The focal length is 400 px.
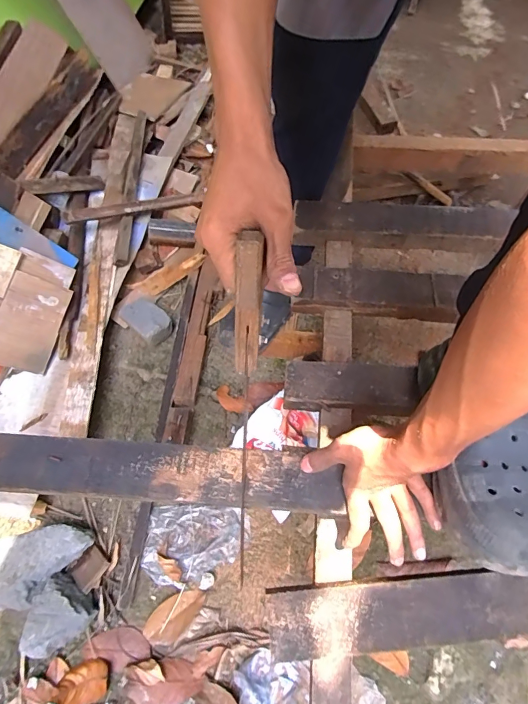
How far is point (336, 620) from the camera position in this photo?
15.90 inches

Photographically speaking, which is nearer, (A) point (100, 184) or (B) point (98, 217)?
(B) point (98, 217)

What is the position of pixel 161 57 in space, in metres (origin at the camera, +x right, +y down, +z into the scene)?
(-0.368, -1.060, 1.442)

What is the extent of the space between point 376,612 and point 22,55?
57.85 inches

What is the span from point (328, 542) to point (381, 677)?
373 millimetres

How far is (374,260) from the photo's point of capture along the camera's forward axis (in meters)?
1.050

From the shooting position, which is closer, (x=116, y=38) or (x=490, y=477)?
(x=490, y=477)

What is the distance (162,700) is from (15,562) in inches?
12.46

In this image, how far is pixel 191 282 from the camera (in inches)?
38.20

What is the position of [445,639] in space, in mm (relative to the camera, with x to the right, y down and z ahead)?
(182, 287, 399)

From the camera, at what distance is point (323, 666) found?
0.419m

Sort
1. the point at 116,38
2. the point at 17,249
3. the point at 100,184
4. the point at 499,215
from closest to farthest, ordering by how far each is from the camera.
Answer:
1. the point at 499,215
2. the point at 17,249
3. the point at 100,184
4. the point at 116,38

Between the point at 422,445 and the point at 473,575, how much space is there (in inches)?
9.10

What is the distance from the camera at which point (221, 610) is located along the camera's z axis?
687 mm

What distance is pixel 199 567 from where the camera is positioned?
71.0cm

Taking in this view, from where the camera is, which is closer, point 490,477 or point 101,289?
point 490,477

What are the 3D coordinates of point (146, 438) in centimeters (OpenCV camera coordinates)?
(-24.3, 17.8, 82.6)

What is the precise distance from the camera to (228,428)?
0.844 meters

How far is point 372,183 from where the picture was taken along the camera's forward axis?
1.102m

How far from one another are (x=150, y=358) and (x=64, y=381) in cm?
18.3

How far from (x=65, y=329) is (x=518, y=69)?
1.793 m

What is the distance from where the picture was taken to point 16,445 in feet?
1.464

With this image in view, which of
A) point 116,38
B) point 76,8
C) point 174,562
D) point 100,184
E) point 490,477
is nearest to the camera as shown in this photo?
point 490,477
